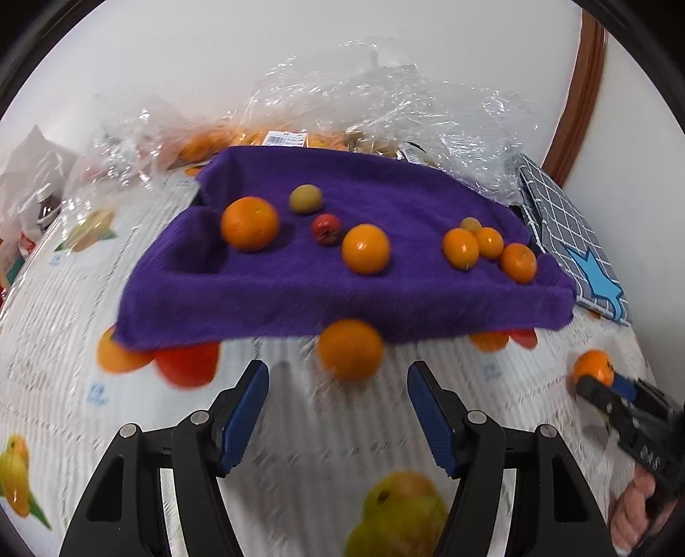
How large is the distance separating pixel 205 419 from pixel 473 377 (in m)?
0.153

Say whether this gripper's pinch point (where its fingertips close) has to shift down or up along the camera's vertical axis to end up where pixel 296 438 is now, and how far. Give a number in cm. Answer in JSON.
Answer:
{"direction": "down", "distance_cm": 3.1}

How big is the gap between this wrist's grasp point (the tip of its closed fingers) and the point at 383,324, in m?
0.035

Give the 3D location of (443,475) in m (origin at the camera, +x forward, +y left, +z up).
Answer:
(0.105, -0.054, -0.092)

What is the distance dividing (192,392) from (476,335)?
185 millimetres

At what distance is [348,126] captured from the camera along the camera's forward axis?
328mm

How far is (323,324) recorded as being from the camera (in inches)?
5.49

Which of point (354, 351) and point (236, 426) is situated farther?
point (354, 351)

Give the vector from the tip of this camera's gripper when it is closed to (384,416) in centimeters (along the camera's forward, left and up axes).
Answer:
(-0.5, -2.4, -2.7)

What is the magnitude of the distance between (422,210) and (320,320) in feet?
0.630

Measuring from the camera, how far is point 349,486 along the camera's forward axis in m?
0.098

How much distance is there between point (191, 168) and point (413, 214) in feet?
0.894

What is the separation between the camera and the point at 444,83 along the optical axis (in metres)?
0.248

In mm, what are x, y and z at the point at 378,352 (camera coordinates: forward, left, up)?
(124, -19, -26)

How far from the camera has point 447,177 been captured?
0.937ft

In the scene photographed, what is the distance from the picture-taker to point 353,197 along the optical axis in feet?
0.846

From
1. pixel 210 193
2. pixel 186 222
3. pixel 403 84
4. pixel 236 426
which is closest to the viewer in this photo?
pixel 236 426

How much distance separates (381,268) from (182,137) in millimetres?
299

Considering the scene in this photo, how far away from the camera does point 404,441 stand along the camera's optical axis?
11.7cm

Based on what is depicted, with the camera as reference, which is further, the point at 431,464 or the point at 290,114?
the point at 290,114

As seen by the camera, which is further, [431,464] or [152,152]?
[152,152]

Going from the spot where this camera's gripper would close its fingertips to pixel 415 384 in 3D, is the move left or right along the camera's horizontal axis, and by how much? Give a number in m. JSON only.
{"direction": "right", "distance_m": 0.033}

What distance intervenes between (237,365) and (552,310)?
25.1 cm

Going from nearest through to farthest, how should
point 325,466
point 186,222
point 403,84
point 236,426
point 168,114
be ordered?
point 236,426
point 325,466
point 186,222
point 168,114
point 403,84

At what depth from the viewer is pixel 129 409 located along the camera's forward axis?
3.74 inches

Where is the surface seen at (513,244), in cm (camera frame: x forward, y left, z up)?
(21.2, -17.0, 5.1)

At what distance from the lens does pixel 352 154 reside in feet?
0.876
